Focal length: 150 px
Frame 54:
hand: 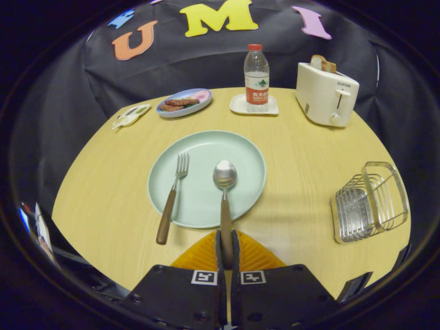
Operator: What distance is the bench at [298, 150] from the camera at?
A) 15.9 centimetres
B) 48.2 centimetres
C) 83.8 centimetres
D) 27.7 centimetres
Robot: D
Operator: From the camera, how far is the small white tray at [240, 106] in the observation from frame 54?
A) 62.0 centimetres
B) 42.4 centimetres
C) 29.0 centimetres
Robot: B
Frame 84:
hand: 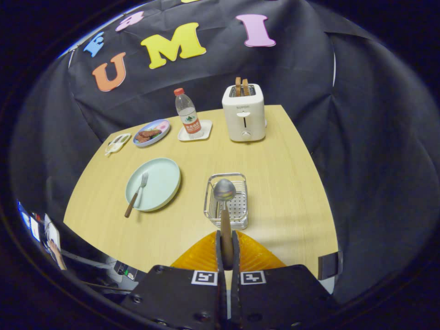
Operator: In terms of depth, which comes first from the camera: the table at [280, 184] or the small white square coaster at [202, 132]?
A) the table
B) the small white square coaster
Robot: A
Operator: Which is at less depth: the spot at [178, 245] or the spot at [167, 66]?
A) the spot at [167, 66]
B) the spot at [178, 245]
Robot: B
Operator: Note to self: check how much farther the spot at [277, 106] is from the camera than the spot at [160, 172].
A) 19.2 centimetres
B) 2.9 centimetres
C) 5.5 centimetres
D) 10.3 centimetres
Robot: A
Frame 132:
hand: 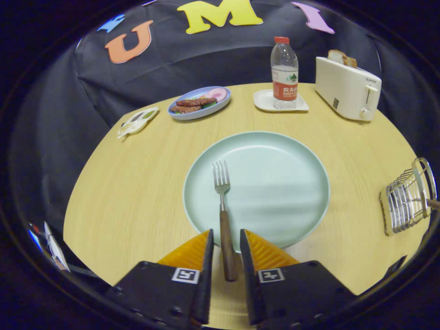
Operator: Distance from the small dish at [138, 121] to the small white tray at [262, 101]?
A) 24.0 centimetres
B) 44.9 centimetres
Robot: B
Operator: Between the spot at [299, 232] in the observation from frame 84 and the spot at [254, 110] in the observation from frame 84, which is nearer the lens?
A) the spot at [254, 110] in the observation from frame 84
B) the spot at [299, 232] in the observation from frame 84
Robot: B
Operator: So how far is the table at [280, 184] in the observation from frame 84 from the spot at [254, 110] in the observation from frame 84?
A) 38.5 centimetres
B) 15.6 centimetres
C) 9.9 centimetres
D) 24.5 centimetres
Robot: D
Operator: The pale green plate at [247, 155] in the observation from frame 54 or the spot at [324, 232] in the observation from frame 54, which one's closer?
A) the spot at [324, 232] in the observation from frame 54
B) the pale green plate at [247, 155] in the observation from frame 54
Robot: A
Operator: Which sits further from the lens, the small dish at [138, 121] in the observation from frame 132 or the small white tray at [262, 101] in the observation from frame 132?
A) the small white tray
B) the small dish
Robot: B
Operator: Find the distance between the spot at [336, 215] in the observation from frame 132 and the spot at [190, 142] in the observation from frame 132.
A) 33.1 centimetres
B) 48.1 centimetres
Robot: A
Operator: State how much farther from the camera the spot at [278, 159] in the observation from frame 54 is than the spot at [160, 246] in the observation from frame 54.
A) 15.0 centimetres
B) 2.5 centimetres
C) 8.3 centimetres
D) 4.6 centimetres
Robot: C
